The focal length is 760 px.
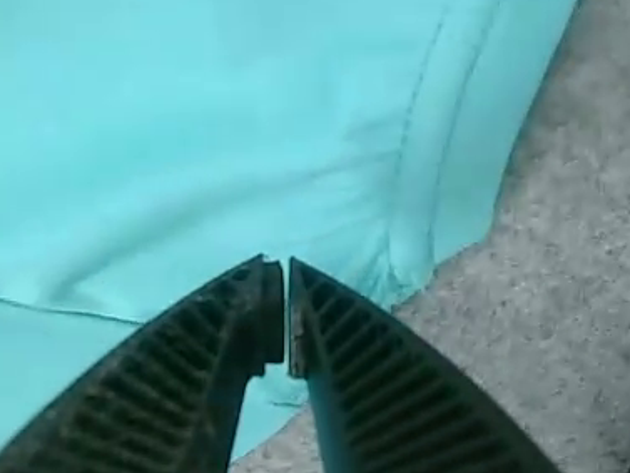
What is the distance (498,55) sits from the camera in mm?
141

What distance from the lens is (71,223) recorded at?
16.9 cm

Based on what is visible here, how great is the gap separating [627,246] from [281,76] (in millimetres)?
89

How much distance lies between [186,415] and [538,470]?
43mm

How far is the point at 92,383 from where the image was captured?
99 mm

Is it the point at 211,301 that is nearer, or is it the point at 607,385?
the point at 211,301

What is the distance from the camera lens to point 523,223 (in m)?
0.171

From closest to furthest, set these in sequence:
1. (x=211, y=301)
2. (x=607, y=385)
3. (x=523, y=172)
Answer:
1. (x=211, y=301)
2. (x=523, y=172)
3. (x=607, y=385)

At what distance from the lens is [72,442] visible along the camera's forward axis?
0.299 feet

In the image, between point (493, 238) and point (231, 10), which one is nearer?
point (231, 10)

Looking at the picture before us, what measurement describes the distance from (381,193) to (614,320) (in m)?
0.070

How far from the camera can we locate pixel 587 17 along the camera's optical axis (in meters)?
0.147

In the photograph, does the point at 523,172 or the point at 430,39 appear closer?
the point at 430,39

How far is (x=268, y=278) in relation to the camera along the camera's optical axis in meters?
0.130

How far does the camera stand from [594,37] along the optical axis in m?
0.149

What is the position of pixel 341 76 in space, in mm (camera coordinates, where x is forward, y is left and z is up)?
(145, -5, 31)

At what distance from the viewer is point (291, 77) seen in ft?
0.483

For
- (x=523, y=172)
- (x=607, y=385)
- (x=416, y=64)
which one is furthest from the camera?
(x=607, y=385)

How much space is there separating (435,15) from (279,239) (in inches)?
2.28

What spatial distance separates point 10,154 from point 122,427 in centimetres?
9.2

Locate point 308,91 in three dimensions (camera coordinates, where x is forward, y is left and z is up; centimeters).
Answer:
(14.8, 0.1, 2.9)

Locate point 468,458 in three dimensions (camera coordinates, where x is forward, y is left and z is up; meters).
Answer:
(0.091, -0.018, -0.026)

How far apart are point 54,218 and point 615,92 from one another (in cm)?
12.4
